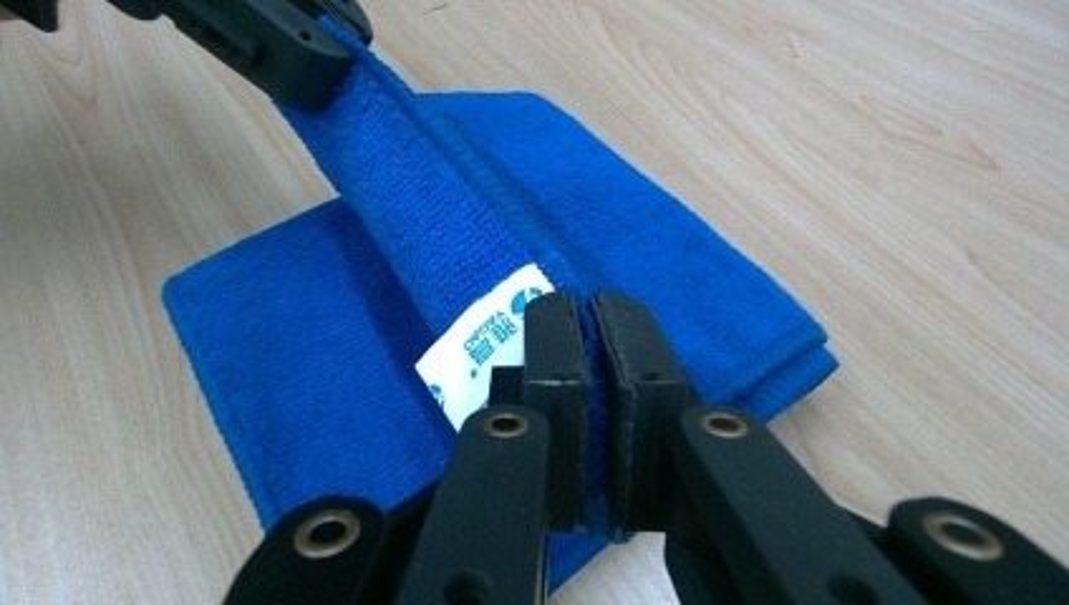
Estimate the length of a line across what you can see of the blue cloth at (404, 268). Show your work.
Real span ≈ 15.9 cm
Opposite edges: (175, 322), (680, 204)
Span in the image = √((680 − 175)² + (322 − 204)²) = 519 px
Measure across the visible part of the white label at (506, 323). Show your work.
Real span ≈ 2.9 cm
Opposite edges: (436, 399), (548, 279)
Span in the image = √((548 − 436)² + (399 − 279)²) = 164 px
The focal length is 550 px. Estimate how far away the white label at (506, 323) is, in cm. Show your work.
Depth = focal length × real span / span in the image = 550 × 2.9 / 164 = 9.7 cm
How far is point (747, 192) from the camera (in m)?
0.214
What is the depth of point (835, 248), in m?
0.199
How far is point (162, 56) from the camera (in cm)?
27.8
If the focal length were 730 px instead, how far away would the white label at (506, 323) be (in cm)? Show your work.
Depth = focal length × real span / span in the image = 730 × 2.9 / 164 = 12.9 cm
